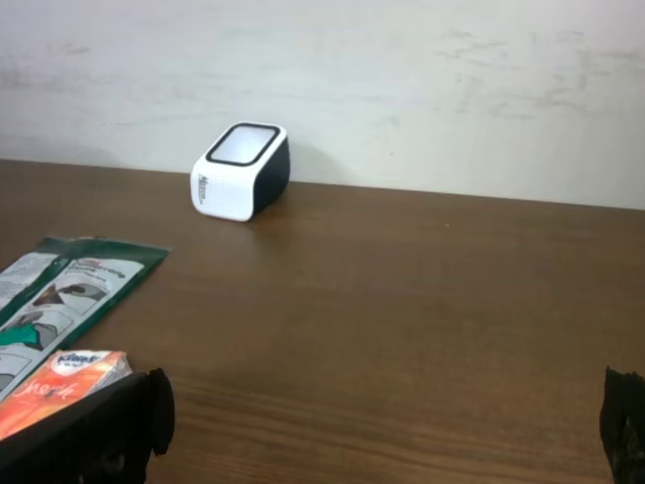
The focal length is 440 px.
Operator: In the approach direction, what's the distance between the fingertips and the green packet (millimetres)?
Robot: 215 mm.
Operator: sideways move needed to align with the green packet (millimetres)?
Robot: 284 mm to the left.
